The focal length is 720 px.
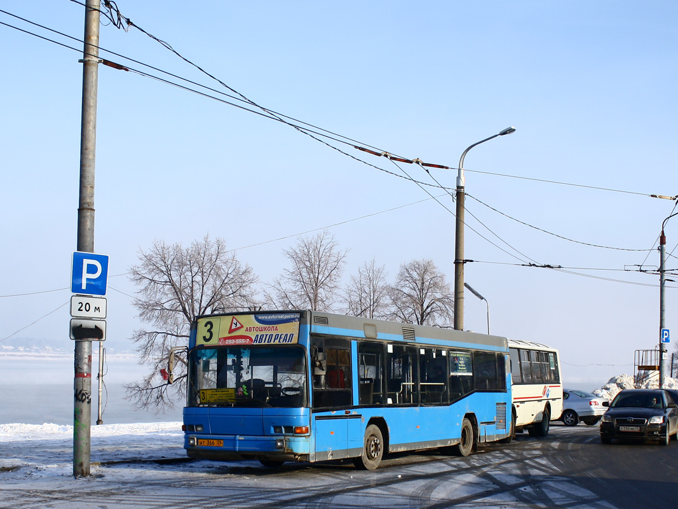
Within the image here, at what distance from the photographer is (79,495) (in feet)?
32.0

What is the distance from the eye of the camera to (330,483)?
11647 millimetres

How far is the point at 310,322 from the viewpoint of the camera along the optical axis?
40.9 feet

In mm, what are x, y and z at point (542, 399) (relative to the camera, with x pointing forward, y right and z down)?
(24854, 6985, 4971)

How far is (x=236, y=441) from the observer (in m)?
12.1

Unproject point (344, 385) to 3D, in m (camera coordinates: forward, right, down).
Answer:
(13.10, 0.09, 2.39)

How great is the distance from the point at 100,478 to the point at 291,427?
10.3 ft

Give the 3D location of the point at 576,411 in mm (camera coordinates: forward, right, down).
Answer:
(31324, 10254, 6810)

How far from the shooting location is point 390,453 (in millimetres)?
17911

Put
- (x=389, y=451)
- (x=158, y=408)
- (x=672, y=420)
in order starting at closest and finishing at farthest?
(x=389, y=451)
(x=672, y=420)
(x=158, y=408)

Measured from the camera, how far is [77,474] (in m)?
11.4

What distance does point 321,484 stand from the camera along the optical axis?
452 inches

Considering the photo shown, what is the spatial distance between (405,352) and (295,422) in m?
3.94

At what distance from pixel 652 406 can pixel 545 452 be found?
4.64 meters

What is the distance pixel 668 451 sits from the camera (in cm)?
1850

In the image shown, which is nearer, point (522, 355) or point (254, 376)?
point (254, 376)

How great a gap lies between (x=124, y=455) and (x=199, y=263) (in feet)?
109

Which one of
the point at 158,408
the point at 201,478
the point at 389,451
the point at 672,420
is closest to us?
the point at 201,478

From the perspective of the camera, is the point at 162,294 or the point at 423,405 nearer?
the point at 423,405

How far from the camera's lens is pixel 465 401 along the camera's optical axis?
1741 centimetres

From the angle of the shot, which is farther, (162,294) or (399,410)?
(162,294)

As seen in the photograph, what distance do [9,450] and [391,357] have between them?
8.88m

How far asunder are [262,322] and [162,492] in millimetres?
3498
